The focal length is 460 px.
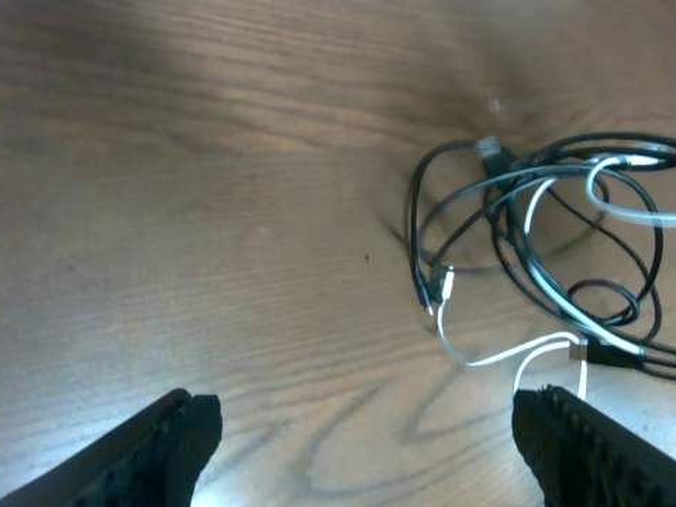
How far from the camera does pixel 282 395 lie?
12.00 inches

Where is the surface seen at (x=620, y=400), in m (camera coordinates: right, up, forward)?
(0.333, -0.174, 0.514)

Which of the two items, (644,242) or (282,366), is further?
(644,242)

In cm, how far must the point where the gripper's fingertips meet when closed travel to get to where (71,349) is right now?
21.1

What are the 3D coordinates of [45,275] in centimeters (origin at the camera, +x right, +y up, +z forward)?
(-15.1, -1.1, 24.6)

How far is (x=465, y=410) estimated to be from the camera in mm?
386

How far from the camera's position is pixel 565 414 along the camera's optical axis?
3.09 inches

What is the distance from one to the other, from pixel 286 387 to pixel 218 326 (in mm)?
62

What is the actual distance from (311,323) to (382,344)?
63 millimetres

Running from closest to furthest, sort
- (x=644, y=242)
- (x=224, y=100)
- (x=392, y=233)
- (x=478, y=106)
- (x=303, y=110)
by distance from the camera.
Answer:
1. (x=224, y=100)
2. (x=303, y=110)
3. (x=392, y=233)
4. (x=478, y=106)
5. (x=644, y=242)

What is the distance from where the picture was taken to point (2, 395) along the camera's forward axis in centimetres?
23.2

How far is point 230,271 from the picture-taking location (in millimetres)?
296

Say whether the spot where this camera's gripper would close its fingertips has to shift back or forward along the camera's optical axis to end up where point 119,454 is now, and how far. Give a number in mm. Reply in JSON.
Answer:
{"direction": "back", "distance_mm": 26}

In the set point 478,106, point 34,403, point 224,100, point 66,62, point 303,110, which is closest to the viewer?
point 34,403

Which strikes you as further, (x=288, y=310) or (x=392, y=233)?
(x=392, y=233)

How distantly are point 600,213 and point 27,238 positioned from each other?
559mm

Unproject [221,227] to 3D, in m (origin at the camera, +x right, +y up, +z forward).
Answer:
(-0.073, 0.017, 0.295)

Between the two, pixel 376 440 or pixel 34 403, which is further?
pixel 376 440

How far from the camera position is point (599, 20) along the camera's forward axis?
585 mm

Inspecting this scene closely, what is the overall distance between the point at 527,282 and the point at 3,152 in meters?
0.422

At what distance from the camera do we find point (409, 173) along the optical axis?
381mm

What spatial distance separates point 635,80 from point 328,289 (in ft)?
1.933

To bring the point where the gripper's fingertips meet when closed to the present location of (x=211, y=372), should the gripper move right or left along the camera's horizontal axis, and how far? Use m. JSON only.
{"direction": "left", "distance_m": 0.082}

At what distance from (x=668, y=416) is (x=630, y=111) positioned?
0.413m

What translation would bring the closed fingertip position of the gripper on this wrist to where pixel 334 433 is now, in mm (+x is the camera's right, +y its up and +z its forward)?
(-8, -92, 226)

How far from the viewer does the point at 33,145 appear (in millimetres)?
249

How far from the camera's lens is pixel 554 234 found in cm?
47.9
